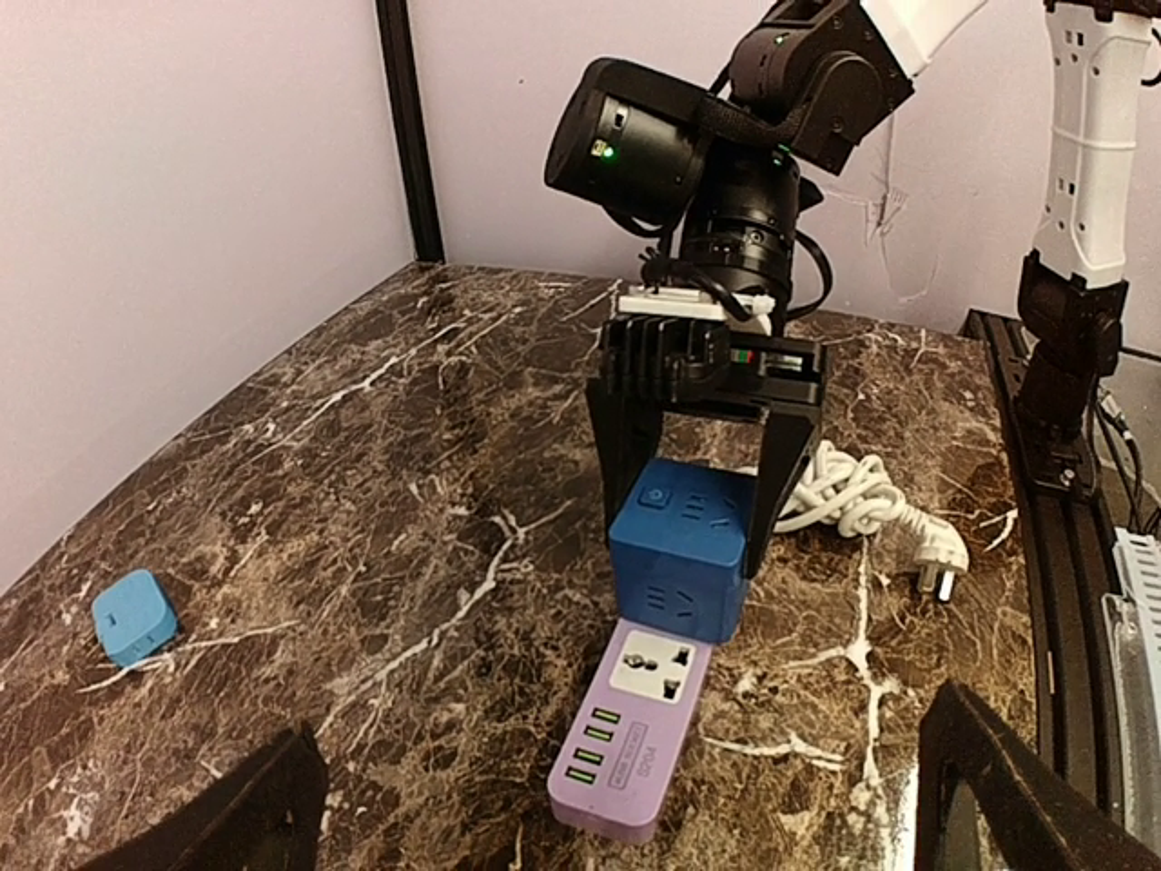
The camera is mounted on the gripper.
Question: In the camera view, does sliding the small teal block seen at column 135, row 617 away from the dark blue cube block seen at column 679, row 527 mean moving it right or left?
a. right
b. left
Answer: b

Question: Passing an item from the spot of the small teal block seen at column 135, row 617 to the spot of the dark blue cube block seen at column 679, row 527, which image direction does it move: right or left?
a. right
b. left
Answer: a

